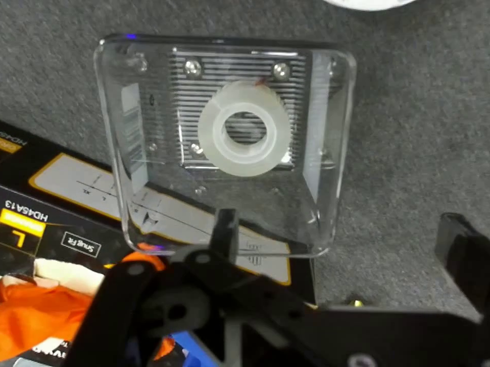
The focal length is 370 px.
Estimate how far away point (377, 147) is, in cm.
24.3
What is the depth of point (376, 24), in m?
0.209
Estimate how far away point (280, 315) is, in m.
0.084
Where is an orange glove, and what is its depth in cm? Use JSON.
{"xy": [39, 314], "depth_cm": 19.5}
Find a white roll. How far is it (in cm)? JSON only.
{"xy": [245, 161], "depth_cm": 22.8}
